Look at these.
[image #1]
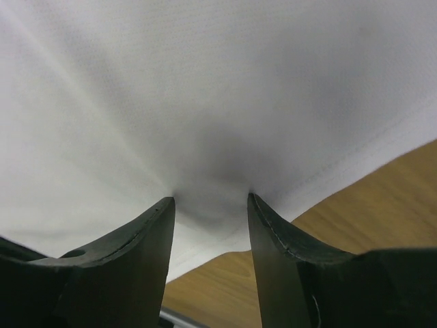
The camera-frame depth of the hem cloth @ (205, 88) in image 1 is 11.1 centimetres.
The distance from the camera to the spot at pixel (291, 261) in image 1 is 6.1 centimetres.
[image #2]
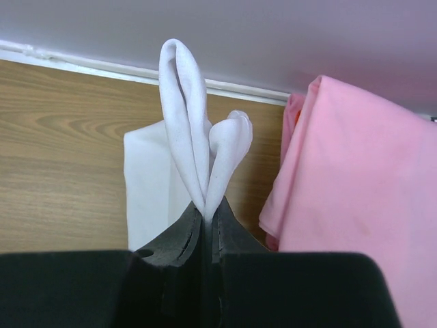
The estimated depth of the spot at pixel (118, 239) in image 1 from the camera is 8.7 centimetres.
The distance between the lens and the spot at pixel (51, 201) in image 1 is 17.8 centimetres.
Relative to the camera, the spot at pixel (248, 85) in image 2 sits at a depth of 34.2 centimetres.
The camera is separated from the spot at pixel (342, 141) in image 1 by 11.7 centimetres.
